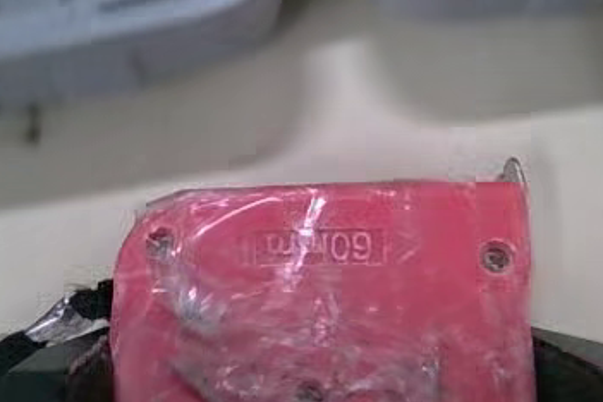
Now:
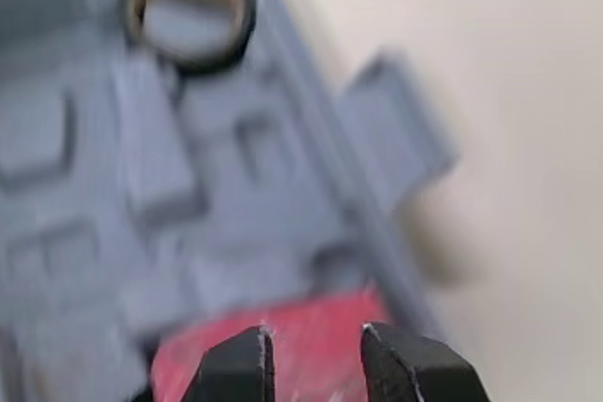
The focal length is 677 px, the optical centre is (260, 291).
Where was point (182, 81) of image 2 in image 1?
out of view
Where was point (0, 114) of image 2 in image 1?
out of view
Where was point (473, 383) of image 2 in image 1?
on the gripper
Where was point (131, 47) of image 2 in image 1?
out of view
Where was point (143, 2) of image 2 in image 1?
out of view
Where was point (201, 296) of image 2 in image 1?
out of view
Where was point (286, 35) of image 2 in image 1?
out of view
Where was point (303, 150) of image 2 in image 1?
out of view
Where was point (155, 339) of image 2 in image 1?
out of view
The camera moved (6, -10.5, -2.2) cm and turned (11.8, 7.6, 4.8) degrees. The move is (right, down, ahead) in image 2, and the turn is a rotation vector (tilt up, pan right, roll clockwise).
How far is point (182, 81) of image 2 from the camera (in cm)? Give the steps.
In image 1: out of view, so can't triangulate
Estimated depth ≈ 20.4 cm
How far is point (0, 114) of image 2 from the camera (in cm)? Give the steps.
In image 1: out of view, so can't triangulate
Estimated depth ≈ 19.7 cm
